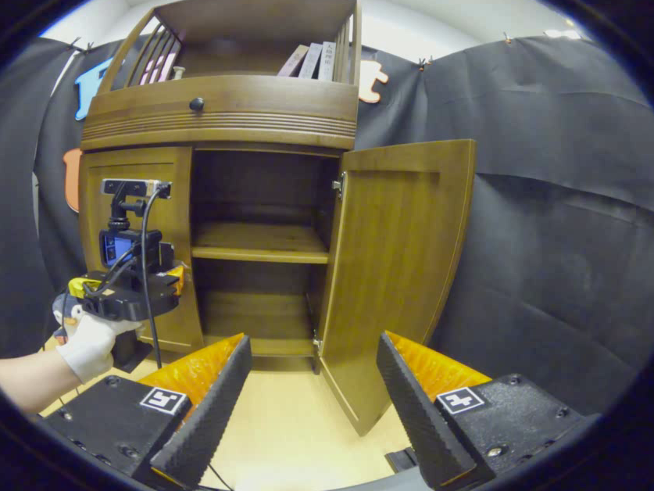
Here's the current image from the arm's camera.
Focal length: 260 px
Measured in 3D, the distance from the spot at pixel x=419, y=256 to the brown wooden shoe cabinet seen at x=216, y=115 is 15.1in.
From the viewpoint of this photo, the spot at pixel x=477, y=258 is 32.1in away.
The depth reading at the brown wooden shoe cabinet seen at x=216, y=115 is 12.9in.
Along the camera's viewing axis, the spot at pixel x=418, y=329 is 9.0in out.
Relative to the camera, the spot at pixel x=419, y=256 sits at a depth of 9.4in.
